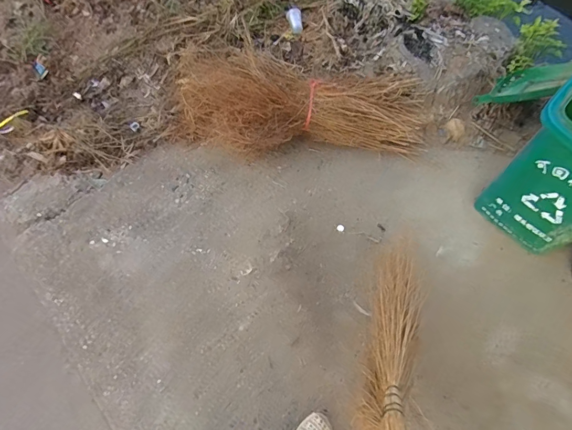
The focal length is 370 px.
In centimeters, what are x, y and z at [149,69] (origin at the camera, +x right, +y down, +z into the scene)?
(-62.0, -66.0, 167.0)

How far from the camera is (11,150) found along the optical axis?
1.531 metres

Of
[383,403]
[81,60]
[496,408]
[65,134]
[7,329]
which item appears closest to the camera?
[383,403]

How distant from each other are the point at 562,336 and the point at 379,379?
83.2cm

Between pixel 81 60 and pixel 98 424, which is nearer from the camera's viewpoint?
pixel 98 424

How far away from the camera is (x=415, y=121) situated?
1421mm

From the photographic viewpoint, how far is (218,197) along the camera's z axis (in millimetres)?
1370

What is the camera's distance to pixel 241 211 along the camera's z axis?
135.0 centimetres

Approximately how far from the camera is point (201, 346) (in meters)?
1.155

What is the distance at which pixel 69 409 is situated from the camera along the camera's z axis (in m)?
1.102

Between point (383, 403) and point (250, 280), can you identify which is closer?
point (383, 403)

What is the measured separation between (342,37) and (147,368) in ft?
5.189

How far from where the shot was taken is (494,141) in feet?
5.004

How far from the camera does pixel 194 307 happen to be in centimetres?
120.6

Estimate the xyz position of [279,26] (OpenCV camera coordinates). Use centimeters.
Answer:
(-3.1, -89.8, 175.2)

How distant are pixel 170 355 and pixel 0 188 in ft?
3.189

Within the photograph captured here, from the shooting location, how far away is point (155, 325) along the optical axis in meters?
1.182

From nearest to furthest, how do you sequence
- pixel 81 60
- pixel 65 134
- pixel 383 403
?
1. pixel 383 403
2. pixel 65 134
3. pixel 81 60

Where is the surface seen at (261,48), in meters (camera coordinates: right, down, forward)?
(-0.105, -0.714, 1.578)

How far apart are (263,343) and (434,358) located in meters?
0.538

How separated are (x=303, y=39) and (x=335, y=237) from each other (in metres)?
0.983

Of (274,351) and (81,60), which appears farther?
(81,60)

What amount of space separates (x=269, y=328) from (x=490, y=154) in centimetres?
112.8
